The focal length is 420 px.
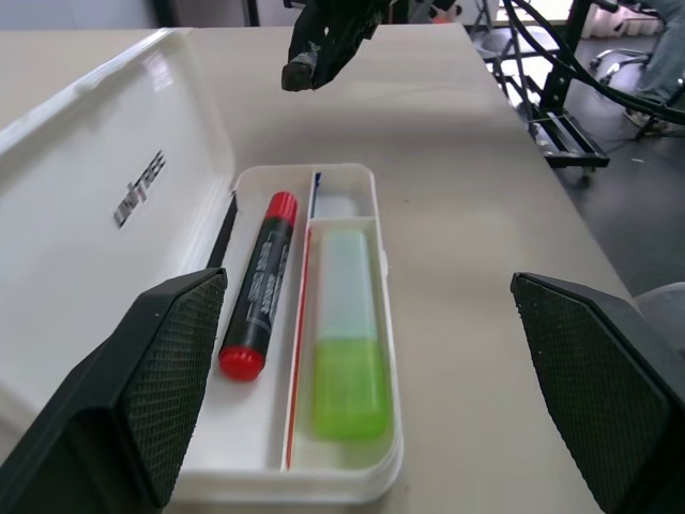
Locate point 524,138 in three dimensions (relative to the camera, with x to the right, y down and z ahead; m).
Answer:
(0.125, -0.083, 0.290)

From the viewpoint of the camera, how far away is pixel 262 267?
0.574 ft

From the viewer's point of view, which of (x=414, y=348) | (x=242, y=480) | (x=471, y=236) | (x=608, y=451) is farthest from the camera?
(x=471, y=236)

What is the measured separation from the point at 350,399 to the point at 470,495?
0.042m

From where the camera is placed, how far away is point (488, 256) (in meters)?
0.198

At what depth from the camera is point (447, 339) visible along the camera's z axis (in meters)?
0.163

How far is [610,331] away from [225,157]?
206mm

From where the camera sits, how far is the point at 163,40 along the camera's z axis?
0.175 meters

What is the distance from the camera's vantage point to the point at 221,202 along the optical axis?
0.698 feet

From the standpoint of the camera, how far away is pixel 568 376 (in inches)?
3.09

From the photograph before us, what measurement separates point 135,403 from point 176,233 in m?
0.127

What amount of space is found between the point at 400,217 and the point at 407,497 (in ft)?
0.446

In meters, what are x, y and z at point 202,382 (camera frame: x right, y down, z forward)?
(-0.029, 0.025, 0.087)

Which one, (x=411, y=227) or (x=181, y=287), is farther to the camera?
(x=411, y=227)

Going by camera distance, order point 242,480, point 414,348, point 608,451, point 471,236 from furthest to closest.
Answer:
point 471,236 > point 414,348 > point 242,480 > point 608,451

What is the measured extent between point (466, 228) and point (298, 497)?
0.147 meters

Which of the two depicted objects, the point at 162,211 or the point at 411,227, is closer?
the point at 162,211

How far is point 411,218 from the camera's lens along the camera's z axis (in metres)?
0.221

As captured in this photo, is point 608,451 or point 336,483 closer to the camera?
point 608,451

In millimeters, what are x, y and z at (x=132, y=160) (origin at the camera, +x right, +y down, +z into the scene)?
(-74, -35, 150)

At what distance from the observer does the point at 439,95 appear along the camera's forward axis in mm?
349

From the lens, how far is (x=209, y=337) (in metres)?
0.092

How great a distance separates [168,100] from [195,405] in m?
0.146
